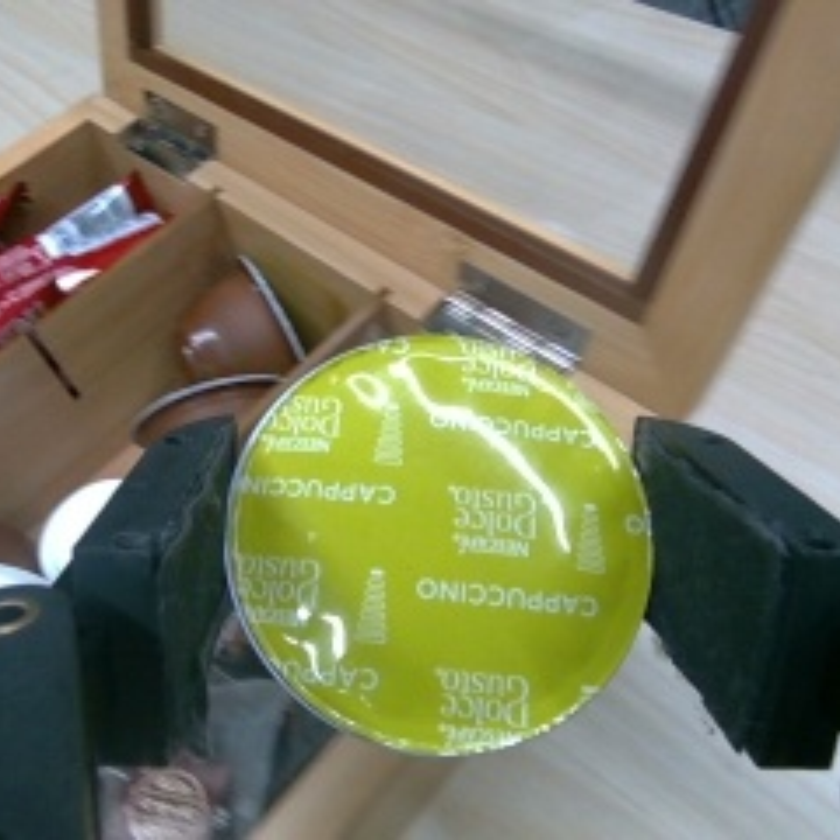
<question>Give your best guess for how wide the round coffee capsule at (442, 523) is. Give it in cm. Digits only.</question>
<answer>4.5</answer>
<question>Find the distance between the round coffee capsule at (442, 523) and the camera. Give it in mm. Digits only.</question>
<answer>82</answer>
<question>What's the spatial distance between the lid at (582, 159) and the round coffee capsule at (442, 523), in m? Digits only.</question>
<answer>0.292</answer>
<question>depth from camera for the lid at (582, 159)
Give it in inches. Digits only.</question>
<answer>13.0</answer>
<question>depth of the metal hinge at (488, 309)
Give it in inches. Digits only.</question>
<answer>7.6</answer>
